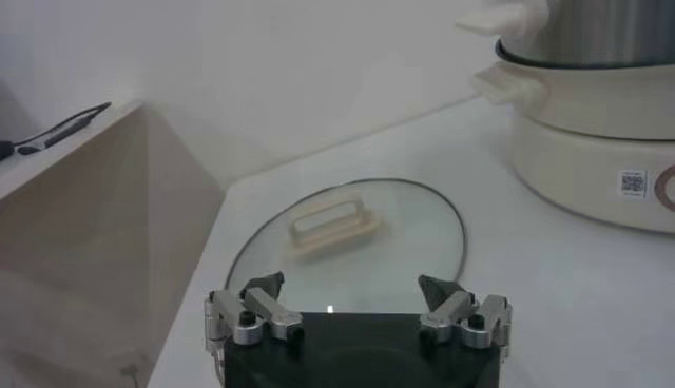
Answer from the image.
The camera sees the spot at pixel (467, 133) at a depth of fifty-three centimetres.
The spot at pixel (641, 246) and the spot at pixel (180, 77) differ in depth, and the closer of them is the spot at pixel (641, 246).
The camera is separated from the spot at pixel (642, 233) by twenty-nine centimetres.
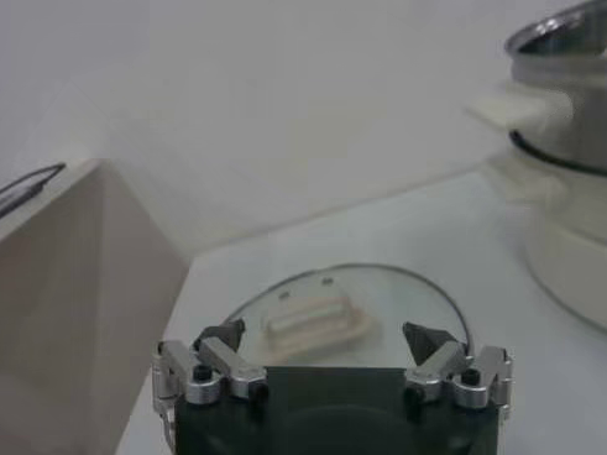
The camera sees the spot at pixel (74, 307) at a depth of seventy-five centimetres.
The camera is separated from the spot at pixel (430, 45) by fifty-five centimetres.
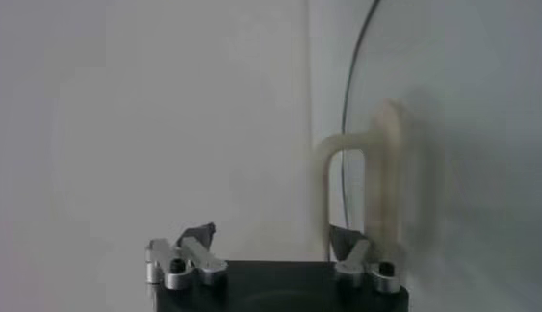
The camera sees the spot at pixel (450, 232) at a depth of seventeen centimetres.
The camera is separated from the spot at pixel (477, 192) by fifteen centimetres.
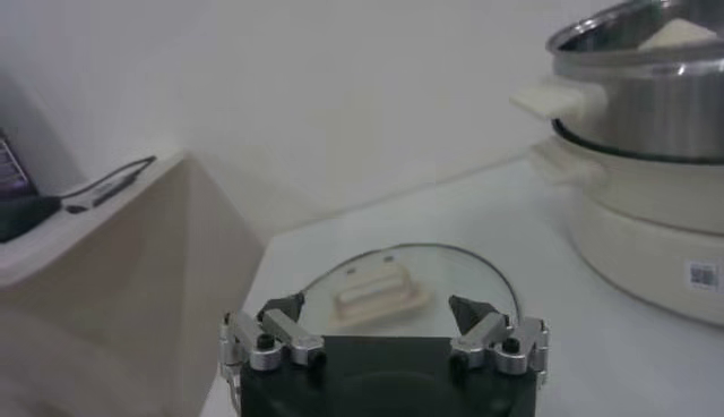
The camera sees the spot at pixel (655, 113) at a depth of twenty-four centimetres.
The camera is separated from the spot at pixel (552, 153) by thirty-four centimetres.
